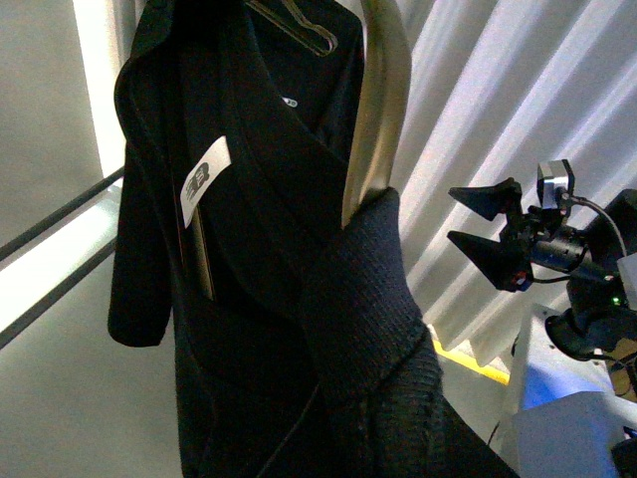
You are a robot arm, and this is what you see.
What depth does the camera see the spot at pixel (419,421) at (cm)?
6.3cm.
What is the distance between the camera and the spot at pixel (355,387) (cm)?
6.7cm.
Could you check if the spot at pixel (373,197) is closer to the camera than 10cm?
Yes.
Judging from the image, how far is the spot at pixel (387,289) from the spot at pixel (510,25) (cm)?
122.4cm.
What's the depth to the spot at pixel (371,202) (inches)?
3.1in.
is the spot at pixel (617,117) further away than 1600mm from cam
No.
